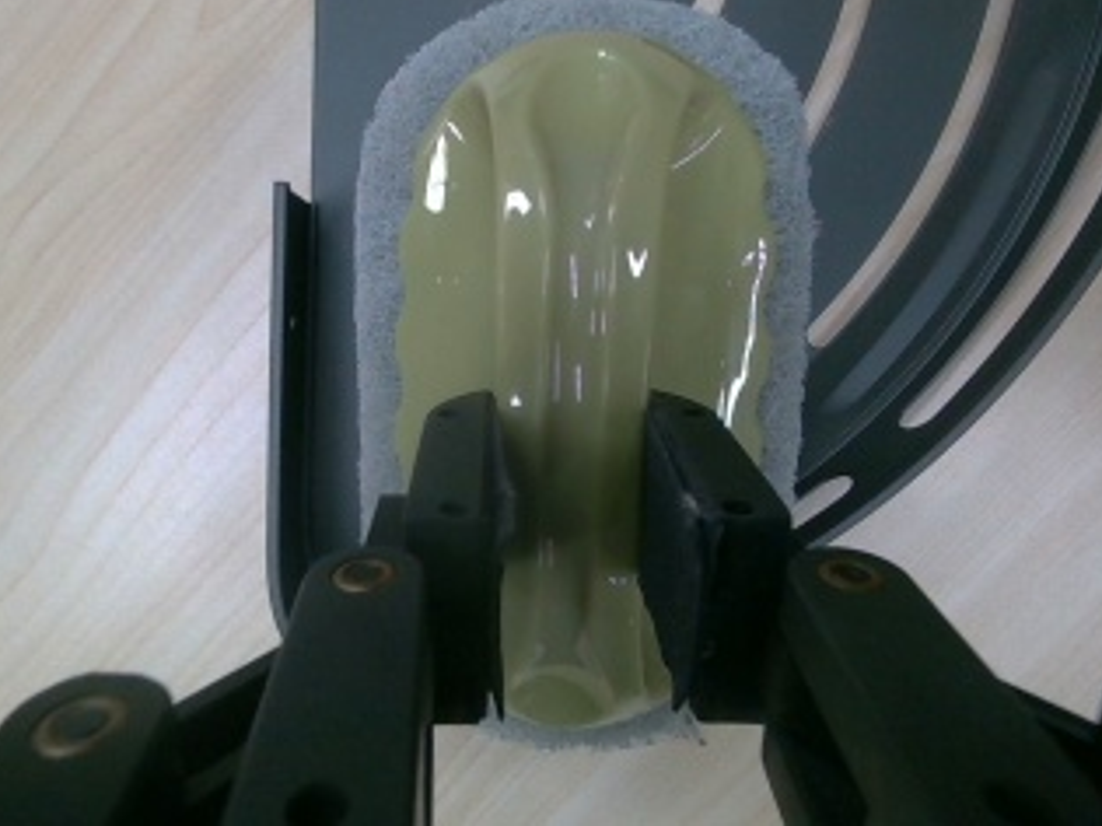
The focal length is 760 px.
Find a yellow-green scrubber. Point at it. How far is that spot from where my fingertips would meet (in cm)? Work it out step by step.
Where the fingertips would meet: at (558, 456), depth ≈ 11.4 cm
Yellow-green scrubber: at (582, 236), depth ≈ 9.5 cm
Forward = object depth − fingertip depth = 9.5 − 11.4 = -1.9 cm
Right of the fingertips ≈ 0.1 cm
Down from the fingertips ≈ -2.9 cm
Distance = √(forward² + right² + down²) = √((-1.9)² + 0.1² + (-2.9)²) = 3.5 cm
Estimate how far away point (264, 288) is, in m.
0.215
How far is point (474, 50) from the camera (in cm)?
11.3
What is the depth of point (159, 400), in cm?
21.9
